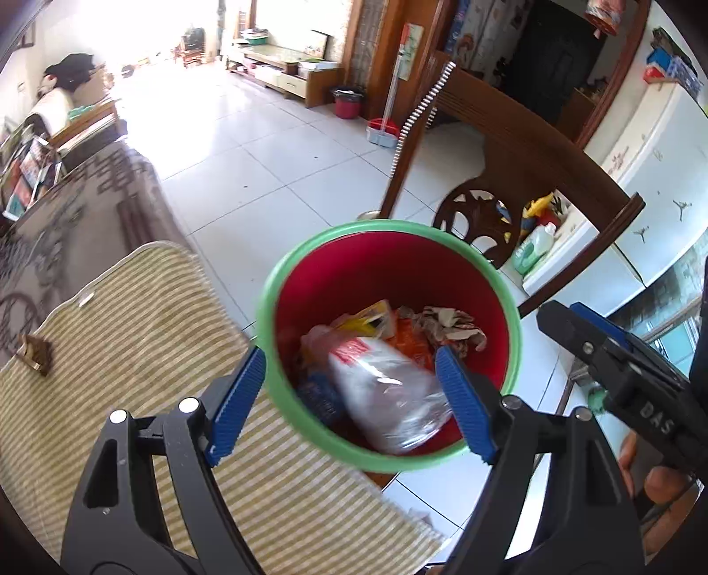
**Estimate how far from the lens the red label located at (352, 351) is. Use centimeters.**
21.5 centimeters

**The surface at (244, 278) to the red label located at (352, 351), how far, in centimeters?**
98.3 centimeters

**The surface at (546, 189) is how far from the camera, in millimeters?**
332 millimeters

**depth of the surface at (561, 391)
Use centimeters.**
102.0 centimeters

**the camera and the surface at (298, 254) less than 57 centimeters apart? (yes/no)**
Yes

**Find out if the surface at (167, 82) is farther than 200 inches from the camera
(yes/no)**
No

